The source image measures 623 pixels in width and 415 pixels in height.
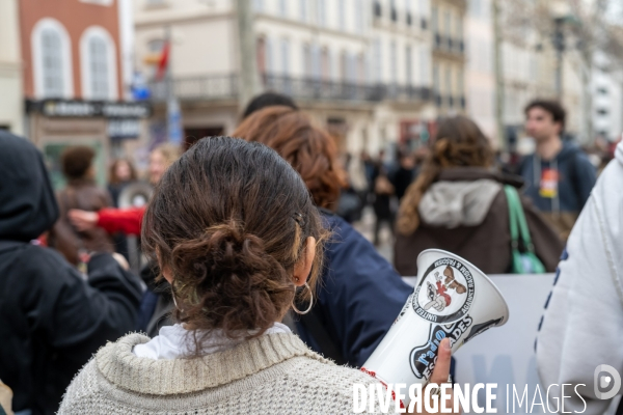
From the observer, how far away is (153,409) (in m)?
1.44

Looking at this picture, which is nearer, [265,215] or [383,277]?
[265,215]

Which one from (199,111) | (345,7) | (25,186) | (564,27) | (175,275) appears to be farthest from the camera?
(345,7)

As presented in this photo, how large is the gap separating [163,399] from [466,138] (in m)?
3.27

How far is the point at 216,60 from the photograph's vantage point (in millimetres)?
32562

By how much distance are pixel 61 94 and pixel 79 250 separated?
60.3ft

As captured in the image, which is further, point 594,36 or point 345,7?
point 345,7

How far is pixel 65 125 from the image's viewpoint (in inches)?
899

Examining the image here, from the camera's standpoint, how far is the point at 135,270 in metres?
5.15

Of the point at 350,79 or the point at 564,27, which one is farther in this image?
the point at 350,79

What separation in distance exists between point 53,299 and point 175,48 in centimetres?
3200

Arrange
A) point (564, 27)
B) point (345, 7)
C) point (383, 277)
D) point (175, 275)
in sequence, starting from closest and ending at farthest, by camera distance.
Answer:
point (175, 275) < point (383, 277) < point (564, 27) < point (345, 7)

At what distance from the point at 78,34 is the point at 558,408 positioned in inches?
913

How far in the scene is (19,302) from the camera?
2.58m

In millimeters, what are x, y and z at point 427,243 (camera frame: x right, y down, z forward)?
(641, 198, 4441)

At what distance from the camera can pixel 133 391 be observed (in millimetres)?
1467

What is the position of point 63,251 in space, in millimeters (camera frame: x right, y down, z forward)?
(-1756, 313, 5691)

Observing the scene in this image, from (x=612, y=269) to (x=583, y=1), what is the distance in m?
30.8

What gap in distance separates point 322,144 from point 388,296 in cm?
67

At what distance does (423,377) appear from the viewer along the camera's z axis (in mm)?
1689

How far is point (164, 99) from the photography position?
3155 cm

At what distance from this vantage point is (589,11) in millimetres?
29922

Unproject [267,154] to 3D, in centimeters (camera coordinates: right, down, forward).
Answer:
(-9, -10, 155)
